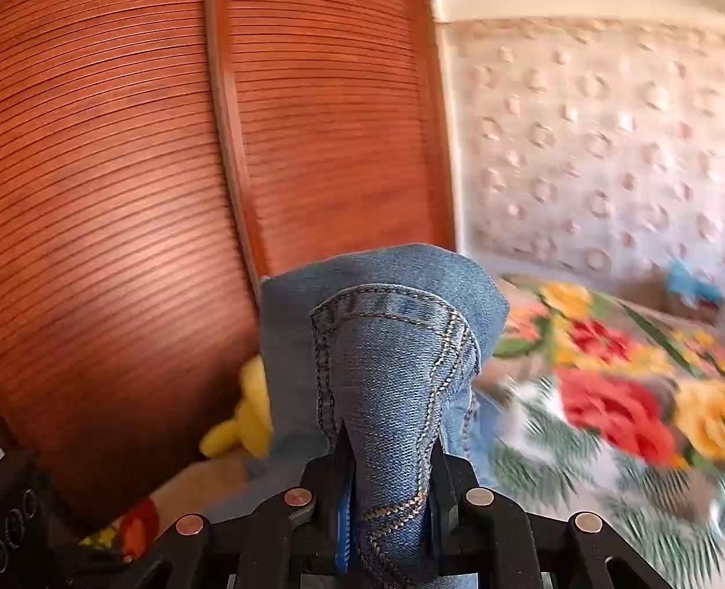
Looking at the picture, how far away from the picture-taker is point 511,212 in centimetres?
191.1

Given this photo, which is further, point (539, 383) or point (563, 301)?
point (563, 301)

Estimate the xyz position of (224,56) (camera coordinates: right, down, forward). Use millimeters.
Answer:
(-290, -499, 587)

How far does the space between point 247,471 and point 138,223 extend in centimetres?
53.7

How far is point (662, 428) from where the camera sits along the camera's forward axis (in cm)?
57.4

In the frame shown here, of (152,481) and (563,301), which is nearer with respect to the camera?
(152,481)

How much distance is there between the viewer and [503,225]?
6.498 ft

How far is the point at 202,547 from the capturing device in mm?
57

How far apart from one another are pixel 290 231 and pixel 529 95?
156.0cm

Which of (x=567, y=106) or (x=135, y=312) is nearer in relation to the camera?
(x=135, y=312)

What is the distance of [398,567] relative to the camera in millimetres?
71

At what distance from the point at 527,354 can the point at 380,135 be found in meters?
0.724

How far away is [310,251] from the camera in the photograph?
858 millimetres

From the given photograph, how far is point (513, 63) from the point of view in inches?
59.74

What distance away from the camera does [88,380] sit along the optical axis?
21.54 inches

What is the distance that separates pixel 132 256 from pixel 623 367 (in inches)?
47.42

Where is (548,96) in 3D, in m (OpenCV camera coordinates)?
(0.923, -1.058, 1.478)
